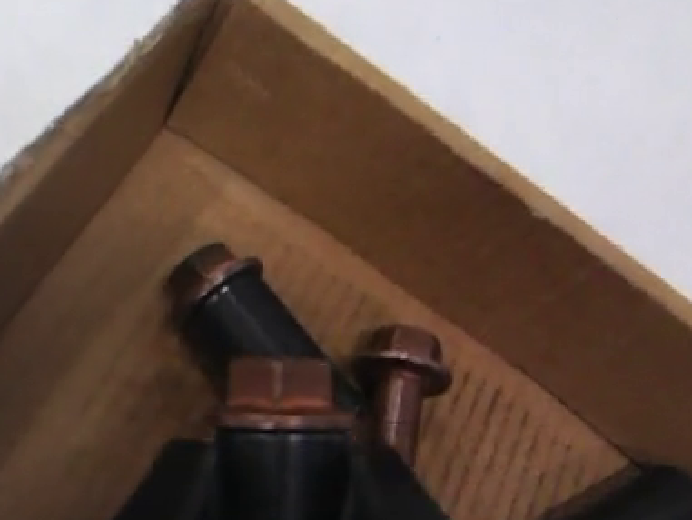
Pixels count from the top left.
Tell me the distance from the camera to the cardboard box located at (x=451, y=219).
=> roughly 17.8 cm
Distance from camera to the point at (x=233, y=208): does it exceed 28 cm?
=> no
Tell me the distance between the cardboard box located at (x=451, y=219) and the point at (x=180, y=195).
=> roughly 5.5 cm
